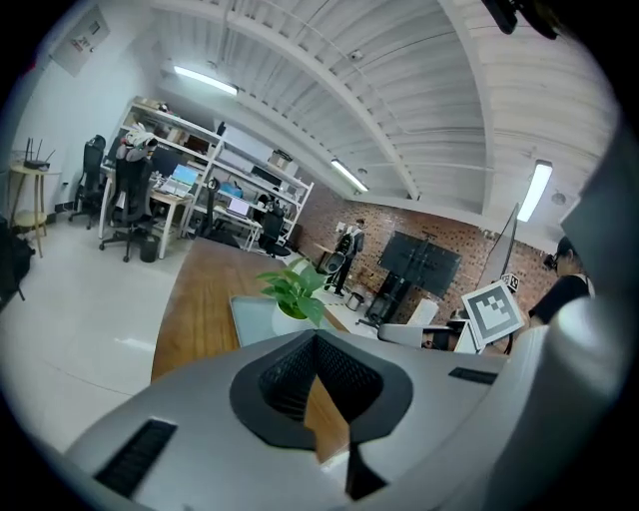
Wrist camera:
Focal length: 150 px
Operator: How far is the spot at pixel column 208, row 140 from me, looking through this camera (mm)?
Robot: 2103 millimetres.
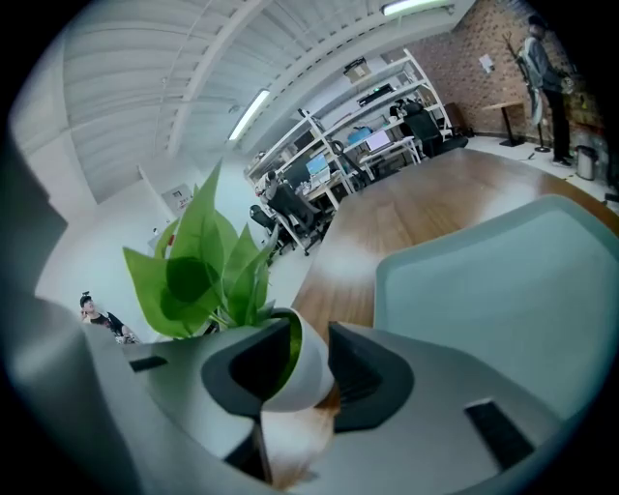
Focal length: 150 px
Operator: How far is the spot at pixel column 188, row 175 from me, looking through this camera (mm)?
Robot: 2034 millimetres.
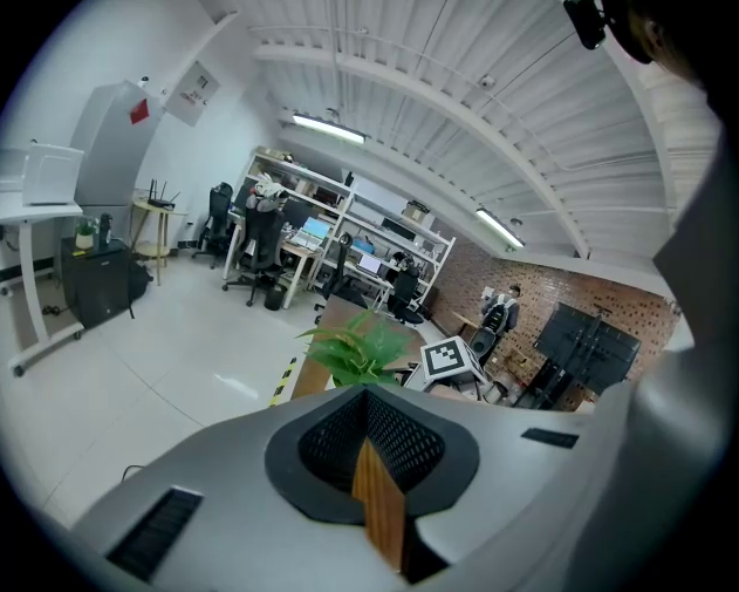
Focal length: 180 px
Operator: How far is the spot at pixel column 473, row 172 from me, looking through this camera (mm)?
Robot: 2206 millimetres.
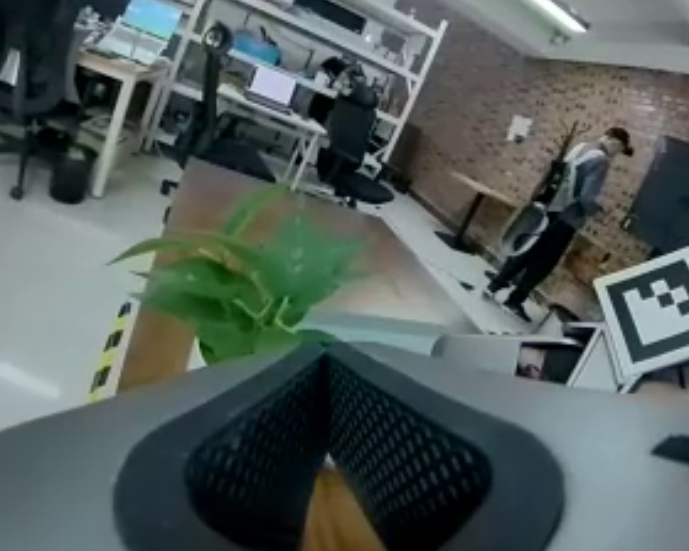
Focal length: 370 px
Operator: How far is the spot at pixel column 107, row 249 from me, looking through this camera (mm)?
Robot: 1548 millimetres.
